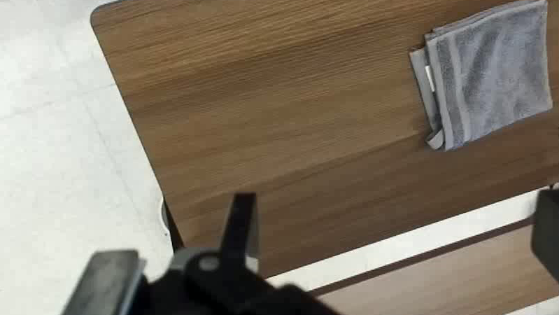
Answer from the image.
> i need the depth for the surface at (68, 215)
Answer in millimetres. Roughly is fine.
1475 mm.
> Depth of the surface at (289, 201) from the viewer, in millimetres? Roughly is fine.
775 mm.
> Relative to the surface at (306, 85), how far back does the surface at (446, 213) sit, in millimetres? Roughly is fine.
140 mm.
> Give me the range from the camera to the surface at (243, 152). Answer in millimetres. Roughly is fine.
726 mm.
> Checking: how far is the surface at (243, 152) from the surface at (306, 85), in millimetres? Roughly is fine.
129 mm.
